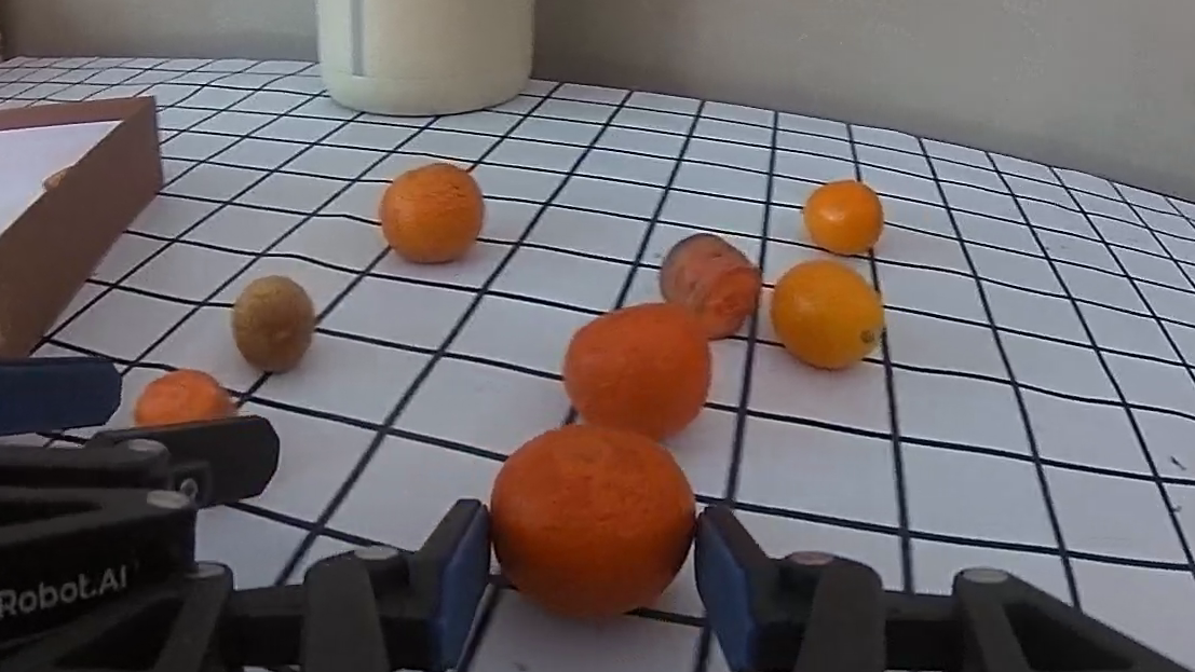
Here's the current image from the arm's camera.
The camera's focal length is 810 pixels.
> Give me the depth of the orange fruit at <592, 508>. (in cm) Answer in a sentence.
From where the picture was taken, the orange fruit at <592, 508> is about 13 centimeters away.
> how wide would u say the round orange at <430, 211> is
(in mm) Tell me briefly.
The round orange at <430, 211> has a width of 39 millimeters.
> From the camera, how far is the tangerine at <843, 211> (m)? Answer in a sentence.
Seen from the camera, the tangerine at <843, 211> lies at a depth of 0.31 meters.
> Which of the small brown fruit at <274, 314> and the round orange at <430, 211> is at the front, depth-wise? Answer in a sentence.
Comparing how far the small brown fruit at <274, 314> and the round orange at <430, 211> are from the camera, the nearer is the small brown fruit.
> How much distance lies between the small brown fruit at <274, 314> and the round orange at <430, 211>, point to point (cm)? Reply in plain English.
Straight-line distance, the small brown fruit at <274, 314> to the round orange at <430, 211>: 8 centimeters.
